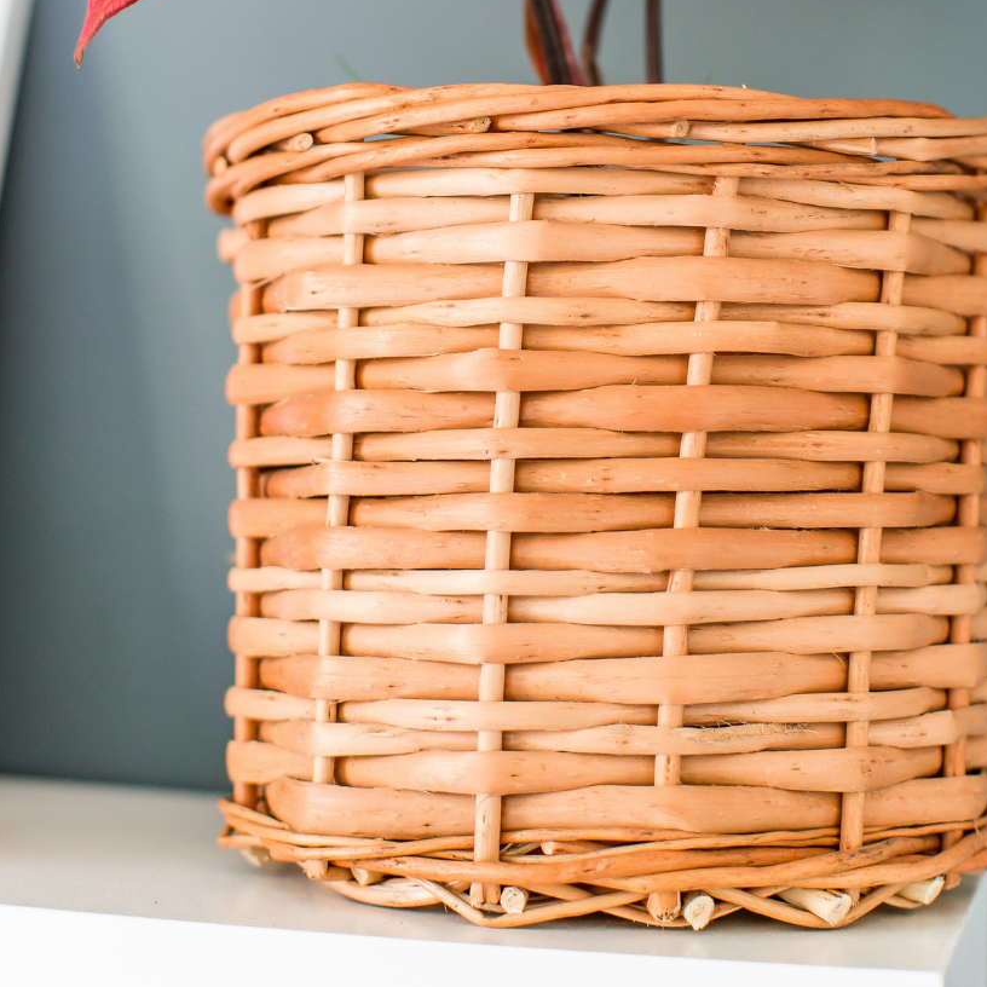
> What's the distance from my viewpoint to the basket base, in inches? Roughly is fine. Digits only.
16
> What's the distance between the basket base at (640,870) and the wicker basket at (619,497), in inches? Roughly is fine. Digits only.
3
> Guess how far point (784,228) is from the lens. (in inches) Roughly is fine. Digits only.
16
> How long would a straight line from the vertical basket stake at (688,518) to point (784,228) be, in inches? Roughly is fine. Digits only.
3
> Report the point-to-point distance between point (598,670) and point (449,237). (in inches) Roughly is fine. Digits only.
4
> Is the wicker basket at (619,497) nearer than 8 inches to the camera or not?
No
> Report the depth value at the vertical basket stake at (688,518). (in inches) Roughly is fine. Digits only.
16
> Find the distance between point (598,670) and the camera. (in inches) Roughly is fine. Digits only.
16
